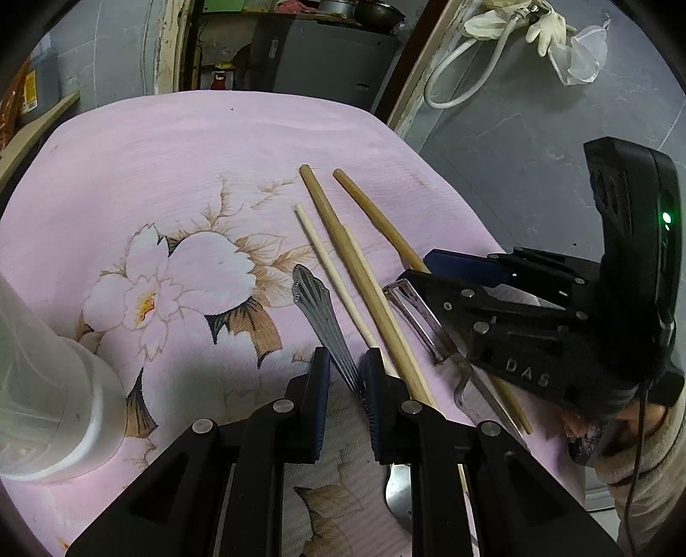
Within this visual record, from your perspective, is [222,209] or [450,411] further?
[222,209]

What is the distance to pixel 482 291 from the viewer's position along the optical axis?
4.75 inches

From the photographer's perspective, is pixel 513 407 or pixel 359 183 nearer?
pixel 513 407

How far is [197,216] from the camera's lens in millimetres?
134

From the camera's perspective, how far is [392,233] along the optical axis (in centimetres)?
17.3

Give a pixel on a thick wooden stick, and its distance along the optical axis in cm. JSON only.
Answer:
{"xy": [356, 274], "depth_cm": 14.8}

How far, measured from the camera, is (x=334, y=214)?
0.17 metres

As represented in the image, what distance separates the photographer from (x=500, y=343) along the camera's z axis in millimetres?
87

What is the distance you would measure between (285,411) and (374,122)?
0.35 metres

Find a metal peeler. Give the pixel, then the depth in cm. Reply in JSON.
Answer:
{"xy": [422, 326], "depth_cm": 14.3}

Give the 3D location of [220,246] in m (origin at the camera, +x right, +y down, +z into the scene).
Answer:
(-0.067, -0.023, 0.130)

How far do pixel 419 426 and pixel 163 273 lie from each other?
131 mm

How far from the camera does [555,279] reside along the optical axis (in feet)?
0.40

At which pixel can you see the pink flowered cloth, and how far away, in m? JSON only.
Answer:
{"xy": [180, 163], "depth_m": 0.150}

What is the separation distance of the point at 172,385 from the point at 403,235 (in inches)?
6.56

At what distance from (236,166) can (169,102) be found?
168 mm

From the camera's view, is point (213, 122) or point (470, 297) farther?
point (213, 122)

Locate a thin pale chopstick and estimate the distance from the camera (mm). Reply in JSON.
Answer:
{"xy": [326, 266], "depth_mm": 148}

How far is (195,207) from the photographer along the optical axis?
0.446 ft

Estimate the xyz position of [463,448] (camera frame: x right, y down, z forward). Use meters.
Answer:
(0.036, 0.048, 0.062)

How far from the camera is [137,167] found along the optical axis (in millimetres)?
135

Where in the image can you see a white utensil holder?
(47, 386)

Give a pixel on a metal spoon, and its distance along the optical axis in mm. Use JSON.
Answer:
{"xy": [320, 317], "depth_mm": 132}
